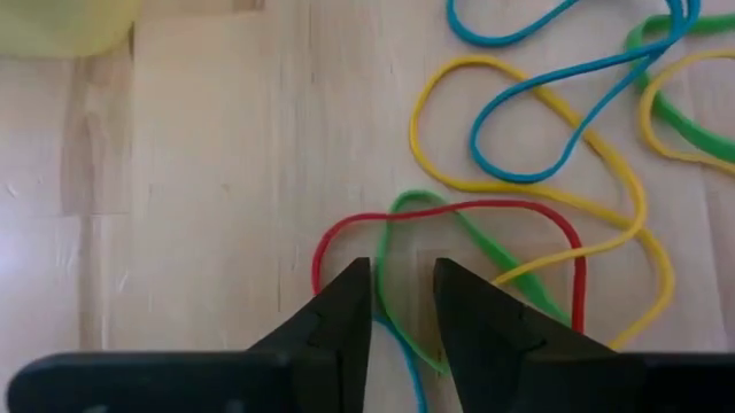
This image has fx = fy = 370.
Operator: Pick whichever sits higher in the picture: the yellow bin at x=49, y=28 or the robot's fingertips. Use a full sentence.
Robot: The yellow bin at x=49, y=28 is higher in the picture.
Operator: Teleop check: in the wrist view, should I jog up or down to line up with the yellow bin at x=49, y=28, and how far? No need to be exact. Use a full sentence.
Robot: The gripper-frame vertical offset from the gripper line to the yellow bin at x=49, y=28 comes out to 7 centimetres up.
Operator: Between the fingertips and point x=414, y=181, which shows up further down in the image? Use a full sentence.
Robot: The fingertips are further down in the image.
